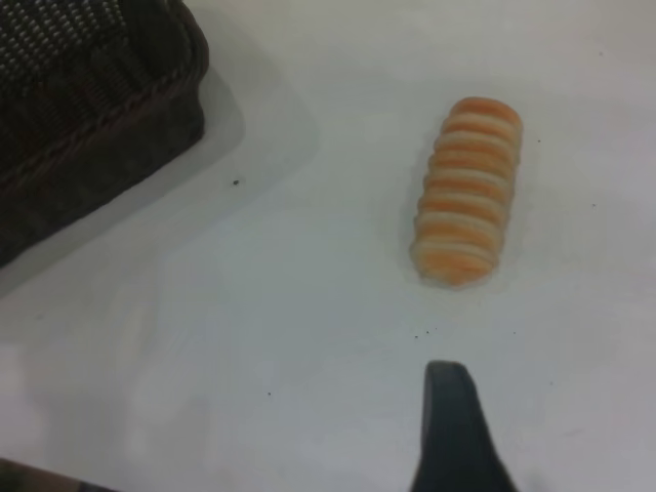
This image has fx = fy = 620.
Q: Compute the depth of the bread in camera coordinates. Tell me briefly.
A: 43.7 cm.
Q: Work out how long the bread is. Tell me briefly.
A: 14.4 cm or so.
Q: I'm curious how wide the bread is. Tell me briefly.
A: Close to 6.4 cm.
